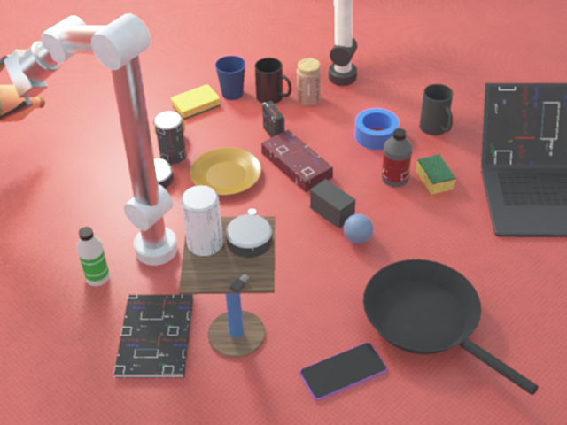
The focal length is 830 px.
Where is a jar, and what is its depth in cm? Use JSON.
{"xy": [308, 81], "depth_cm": 216.1}
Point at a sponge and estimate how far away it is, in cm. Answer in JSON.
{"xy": [435, 173], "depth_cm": 196.6}
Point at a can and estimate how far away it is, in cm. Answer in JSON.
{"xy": [202, 220], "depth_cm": 143.8}
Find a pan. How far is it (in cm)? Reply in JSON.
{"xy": [430, 312], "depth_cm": 171.8}
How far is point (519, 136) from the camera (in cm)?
199.9
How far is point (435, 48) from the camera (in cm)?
240.9
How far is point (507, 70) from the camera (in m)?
2.33
